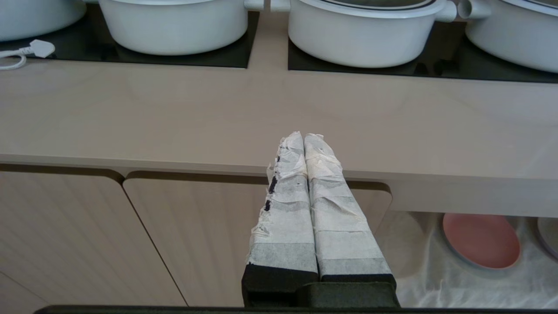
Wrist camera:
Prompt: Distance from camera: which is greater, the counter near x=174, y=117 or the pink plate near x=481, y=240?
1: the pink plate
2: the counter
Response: 1: the pink plate

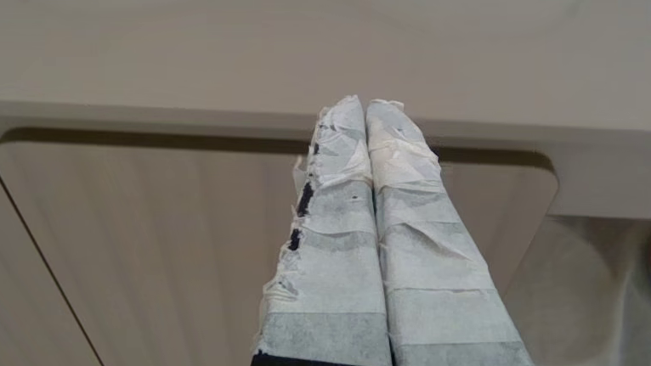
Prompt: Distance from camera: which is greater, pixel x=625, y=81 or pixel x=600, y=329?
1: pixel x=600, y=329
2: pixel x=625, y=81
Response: 1: pixel x=600, y=329

